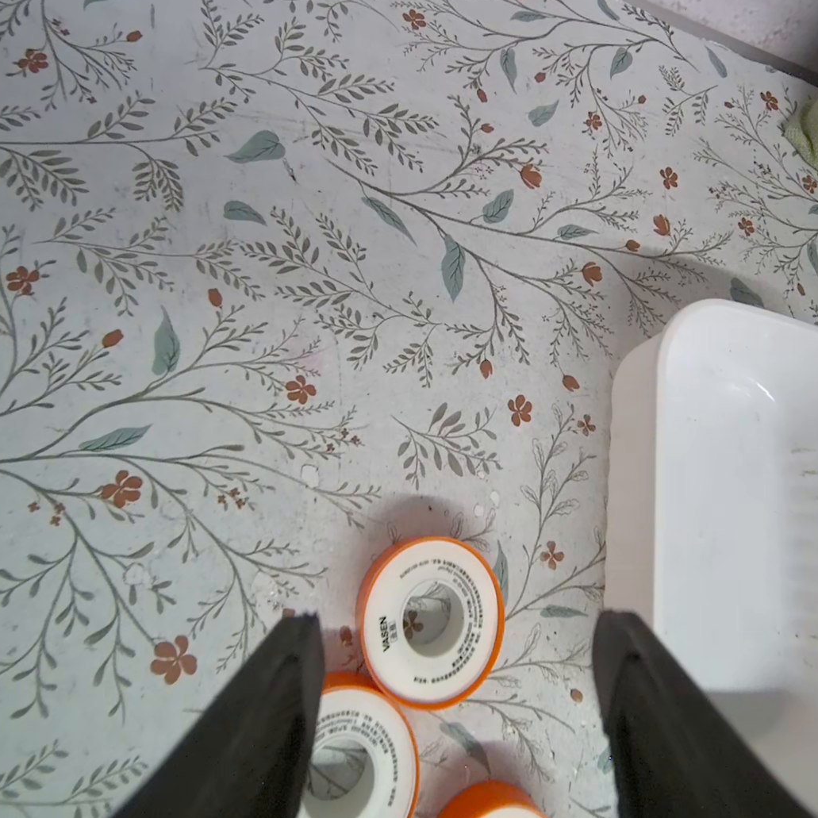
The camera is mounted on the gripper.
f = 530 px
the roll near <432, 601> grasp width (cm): 7.0
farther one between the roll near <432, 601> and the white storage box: white storage box
